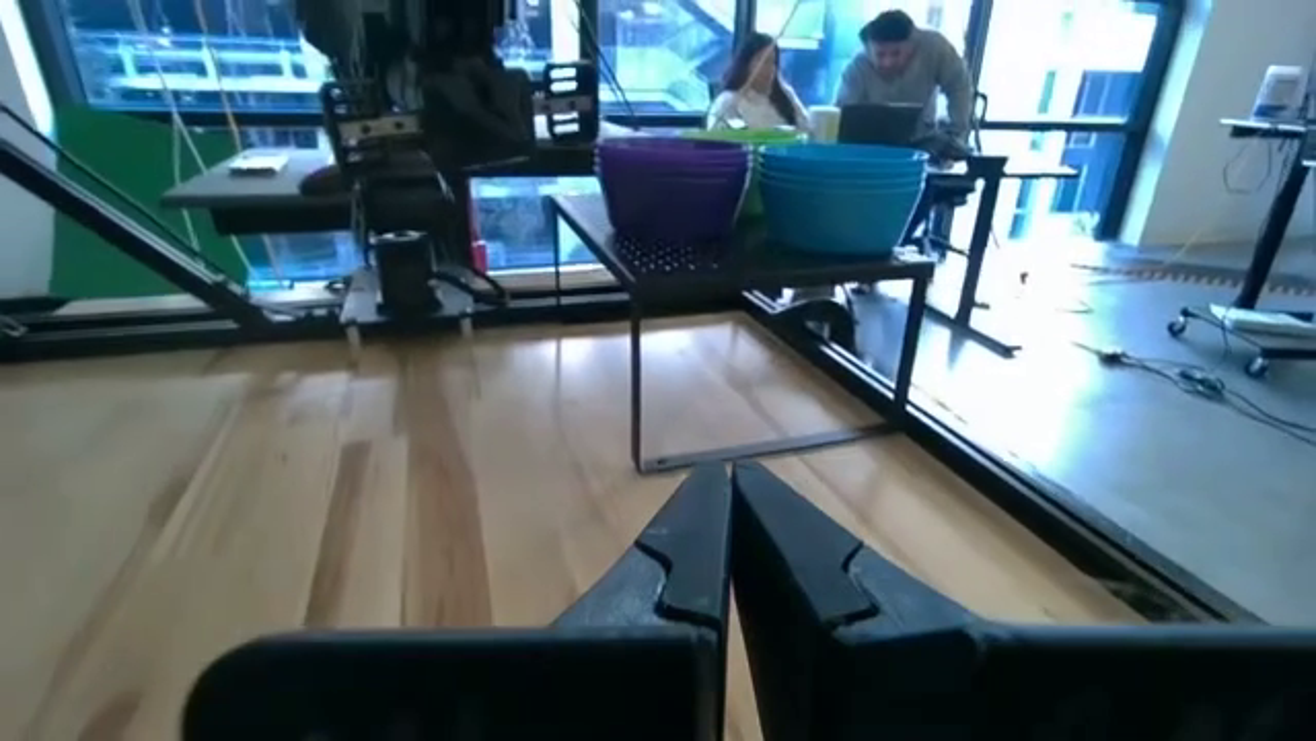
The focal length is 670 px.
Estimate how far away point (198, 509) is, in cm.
40.2
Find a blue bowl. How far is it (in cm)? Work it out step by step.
Location: (844, 204)
Endpoints: (765, 217), (906, 221)
Size in the image = √((906 - 765)² + (221 - 217)²) = 141 px
Physical size ≈ 9.6 cm
Depth = focal length · physical size / size in the image = 670 · 9.6 / 141 = 45.6 cm
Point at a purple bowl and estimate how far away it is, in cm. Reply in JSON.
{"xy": [673, 186], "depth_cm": 47.3}
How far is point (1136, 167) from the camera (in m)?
4.283
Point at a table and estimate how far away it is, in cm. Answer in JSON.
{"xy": [700, 266], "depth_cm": 43.3}
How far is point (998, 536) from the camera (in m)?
0.401
